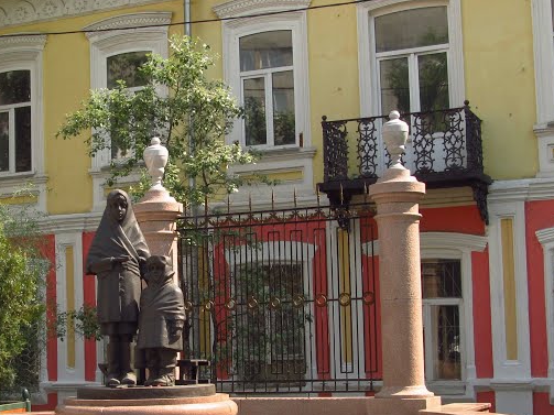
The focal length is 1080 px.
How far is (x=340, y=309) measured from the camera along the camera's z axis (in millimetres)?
15148

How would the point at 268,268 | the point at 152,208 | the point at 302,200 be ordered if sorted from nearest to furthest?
the point at 152,208 < the point at 268,268 < the point at 302,200

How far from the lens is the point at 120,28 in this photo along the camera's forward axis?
68.6ft

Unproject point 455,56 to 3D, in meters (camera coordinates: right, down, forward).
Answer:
(3.01, -2.55, 18.89)

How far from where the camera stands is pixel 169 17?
20627 millimetres

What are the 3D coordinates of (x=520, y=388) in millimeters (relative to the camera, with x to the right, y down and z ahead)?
(3913, 2929, 17776)

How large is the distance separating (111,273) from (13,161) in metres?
12.3

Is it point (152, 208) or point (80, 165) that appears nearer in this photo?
point (152, 208)

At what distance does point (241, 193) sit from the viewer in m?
19.6

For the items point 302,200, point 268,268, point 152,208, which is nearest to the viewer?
point 152,208

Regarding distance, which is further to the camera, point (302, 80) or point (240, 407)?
point (302, 80)

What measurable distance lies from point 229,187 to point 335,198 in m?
1.80

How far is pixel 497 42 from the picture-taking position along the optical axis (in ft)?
61.3

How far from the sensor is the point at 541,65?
18.4 m

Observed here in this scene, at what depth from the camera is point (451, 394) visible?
18.2 m

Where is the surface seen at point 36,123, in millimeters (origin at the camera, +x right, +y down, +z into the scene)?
(-4843, -1701, 21491)

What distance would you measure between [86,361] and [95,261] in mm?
10823

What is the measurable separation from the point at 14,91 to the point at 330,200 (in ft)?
25.9

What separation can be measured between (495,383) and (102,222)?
378 inches

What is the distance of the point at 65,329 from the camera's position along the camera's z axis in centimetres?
2022

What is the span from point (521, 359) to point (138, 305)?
9.52 metres

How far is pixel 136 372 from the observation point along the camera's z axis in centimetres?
1011

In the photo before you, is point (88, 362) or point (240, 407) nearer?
point (240, 407)
